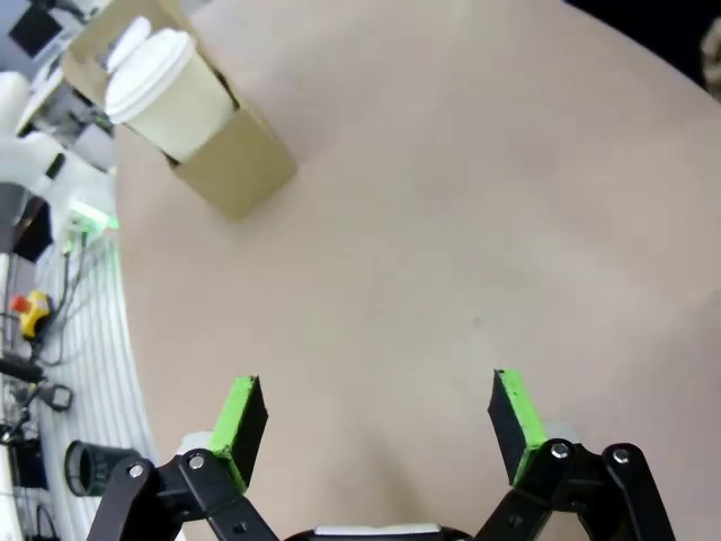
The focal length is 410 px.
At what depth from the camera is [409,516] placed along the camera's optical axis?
0.231 m

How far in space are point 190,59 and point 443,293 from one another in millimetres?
257

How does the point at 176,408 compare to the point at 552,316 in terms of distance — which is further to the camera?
the point at 176,408

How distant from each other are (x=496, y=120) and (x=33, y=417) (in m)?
0.962

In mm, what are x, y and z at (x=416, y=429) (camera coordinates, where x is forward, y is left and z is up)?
(252, -36, -97)

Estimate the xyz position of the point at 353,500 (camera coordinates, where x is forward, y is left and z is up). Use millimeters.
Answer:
(247, 5, -148)

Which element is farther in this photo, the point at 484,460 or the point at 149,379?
the point at 149,379

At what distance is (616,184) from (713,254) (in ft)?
0.300

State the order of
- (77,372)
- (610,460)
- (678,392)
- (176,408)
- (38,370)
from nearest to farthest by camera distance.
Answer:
1. (610,460)
2. (678,392)
3. (176,408)
4. (38,370)
5. (77,372)

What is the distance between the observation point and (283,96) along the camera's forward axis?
0.445 m

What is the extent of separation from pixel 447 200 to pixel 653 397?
0.206 meters

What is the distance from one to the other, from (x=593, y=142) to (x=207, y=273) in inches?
14.22

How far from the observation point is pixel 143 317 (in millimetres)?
393

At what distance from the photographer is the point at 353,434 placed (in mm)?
266

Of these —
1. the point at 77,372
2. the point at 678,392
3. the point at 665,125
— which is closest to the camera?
the point at 678,392

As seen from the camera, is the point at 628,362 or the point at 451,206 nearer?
the point at 628,362

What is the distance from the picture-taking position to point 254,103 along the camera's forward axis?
46.4cm

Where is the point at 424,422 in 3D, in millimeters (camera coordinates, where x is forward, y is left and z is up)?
(252, -41, -91)

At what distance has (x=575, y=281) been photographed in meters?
0.247

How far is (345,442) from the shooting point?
26.6cm

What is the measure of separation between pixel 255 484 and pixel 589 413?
240 millimetres

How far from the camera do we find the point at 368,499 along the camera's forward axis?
244mm

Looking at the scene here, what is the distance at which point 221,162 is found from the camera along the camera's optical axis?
334 millimetres
